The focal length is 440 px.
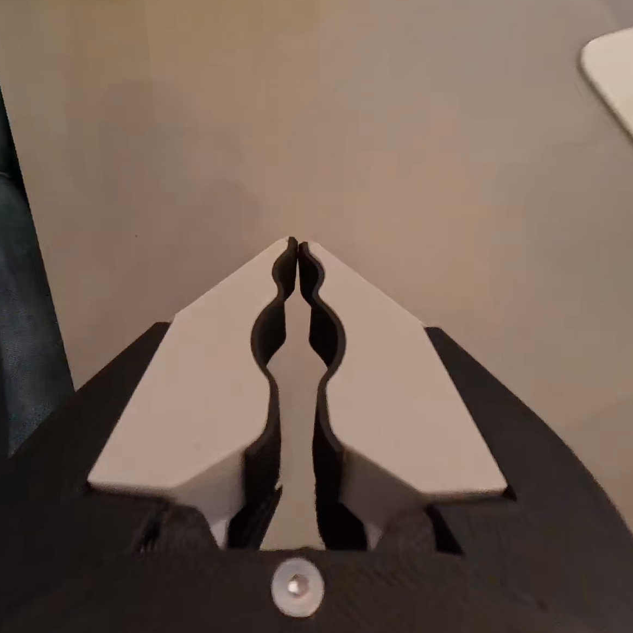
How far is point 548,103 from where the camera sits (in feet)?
1.063

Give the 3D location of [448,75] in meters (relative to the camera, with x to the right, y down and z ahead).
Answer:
(0.096, -0.178, 0.315)

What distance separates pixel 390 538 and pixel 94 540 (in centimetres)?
3.9

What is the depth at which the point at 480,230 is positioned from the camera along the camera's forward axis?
0.284 metres

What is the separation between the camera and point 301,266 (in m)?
0.127

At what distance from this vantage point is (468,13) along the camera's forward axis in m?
0.336

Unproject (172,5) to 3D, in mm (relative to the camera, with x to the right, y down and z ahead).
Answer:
(-103, -220, 290)

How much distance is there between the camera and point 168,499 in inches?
2.51

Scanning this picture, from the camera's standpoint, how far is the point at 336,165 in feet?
0.913

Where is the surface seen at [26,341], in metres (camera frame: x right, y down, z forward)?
(-0.169, 0.014, 0.246)

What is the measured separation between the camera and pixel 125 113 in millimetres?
262

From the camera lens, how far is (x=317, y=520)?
0.728ft

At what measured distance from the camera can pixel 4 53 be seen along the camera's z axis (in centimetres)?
25.7

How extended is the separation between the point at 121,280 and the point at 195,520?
0.203 m
